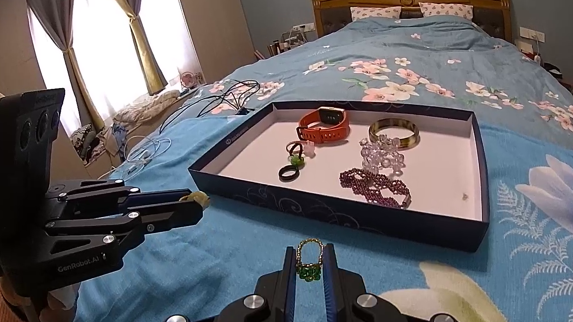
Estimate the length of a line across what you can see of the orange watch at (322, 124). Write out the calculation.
Real span ≈ 6.6 cm
Edges: (296, 128), (348, 121)
Apparent span = √((348 − 296)² + (128 − 121)²) = 52 px
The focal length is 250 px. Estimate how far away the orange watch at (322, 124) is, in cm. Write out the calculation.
Depth = focal length × real span / apparent span = 250 × 6.6 / 52 = 31.7 cm
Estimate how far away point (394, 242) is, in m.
0.18
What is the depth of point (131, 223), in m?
0.12
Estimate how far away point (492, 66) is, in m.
0.76
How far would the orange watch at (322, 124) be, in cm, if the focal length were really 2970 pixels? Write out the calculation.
Depth = focal length × real span / apparent span = 2970 × 6.6 / 52 = 377.0 cm
